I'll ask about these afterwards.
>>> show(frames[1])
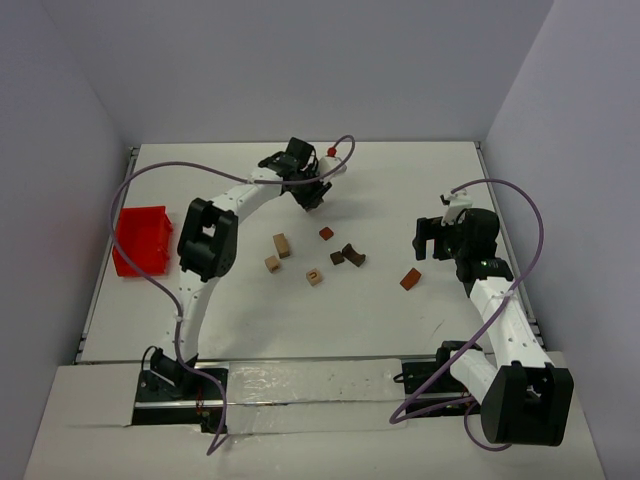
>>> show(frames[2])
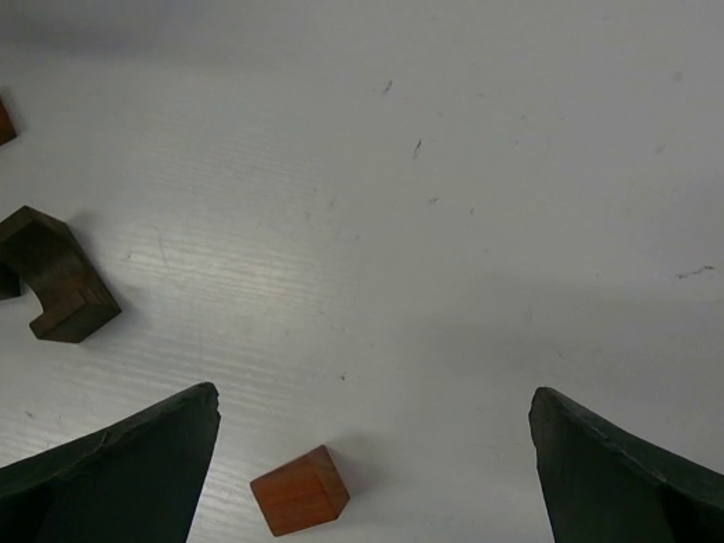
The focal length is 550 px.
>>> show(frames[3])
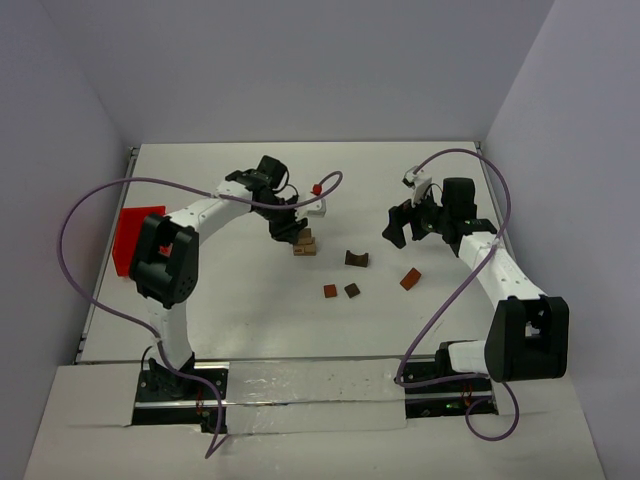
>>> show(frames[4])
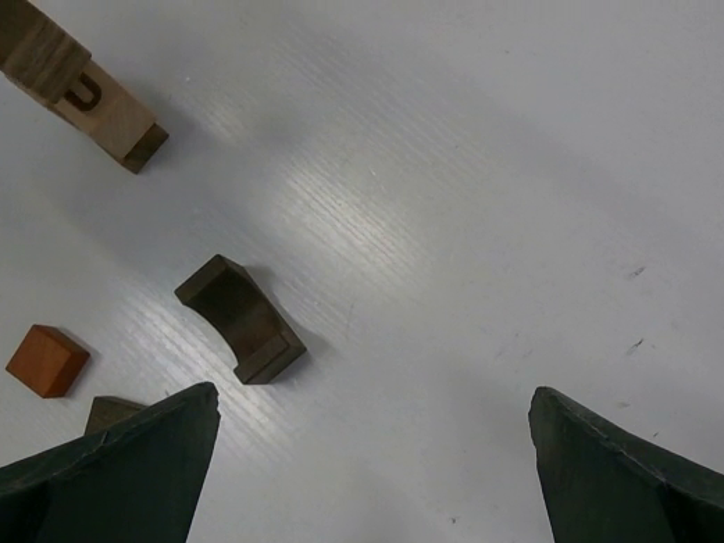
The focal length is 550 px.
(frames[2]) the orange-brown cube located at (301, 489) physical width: 4 cm
